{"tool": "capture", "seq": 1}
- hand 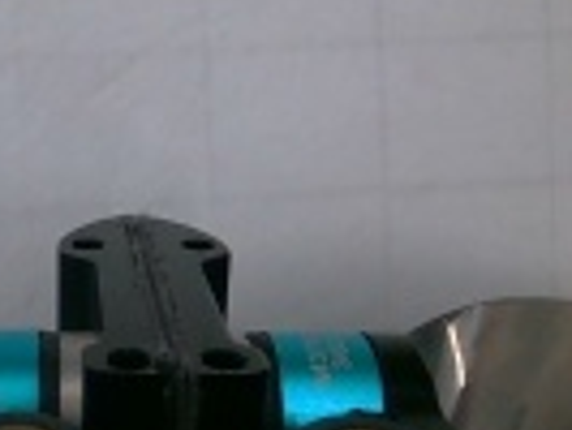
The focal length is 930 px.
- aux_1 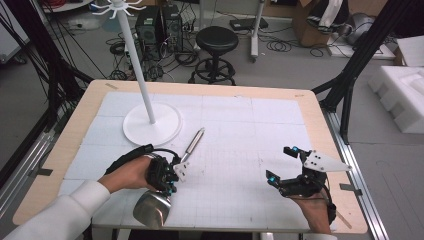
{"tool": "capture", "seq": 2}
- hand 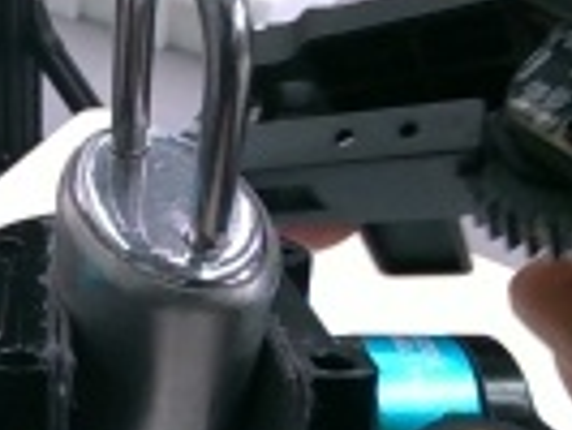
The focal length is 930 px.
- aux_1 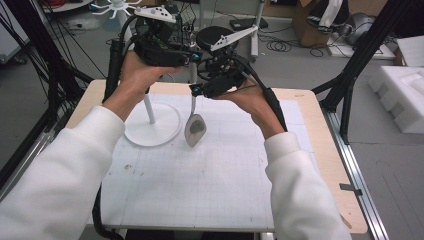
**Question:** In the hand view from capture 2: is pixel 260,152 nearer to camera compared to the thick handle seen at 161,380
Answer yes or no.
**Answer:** No

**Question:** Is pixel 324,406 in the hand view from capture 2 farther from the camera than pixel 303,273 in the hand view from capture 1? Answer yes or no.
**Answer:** No

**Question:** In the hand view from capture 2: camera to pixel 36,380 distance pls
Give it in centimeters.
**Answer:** 7.5cm

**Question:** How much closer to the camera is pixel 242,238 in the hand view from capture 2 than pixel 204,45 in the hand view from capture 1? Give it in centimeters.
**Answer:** 4.1cm

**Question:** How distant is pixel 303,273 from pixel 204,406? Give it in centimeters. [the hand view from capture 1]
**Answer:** 6.6cm

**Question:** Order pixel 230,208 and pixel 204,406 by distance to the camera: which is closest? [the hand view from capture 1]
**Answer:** Pixel 204,406

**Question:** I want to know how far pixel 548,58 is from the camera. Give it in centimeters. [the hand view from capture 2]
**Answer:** 14.5cm

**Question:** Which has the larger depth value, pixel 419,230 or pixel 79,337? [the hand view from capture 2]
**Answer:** Pixel 419,230

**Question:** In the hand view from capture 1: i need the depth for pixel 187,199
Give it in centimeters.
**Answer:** 12.5cm

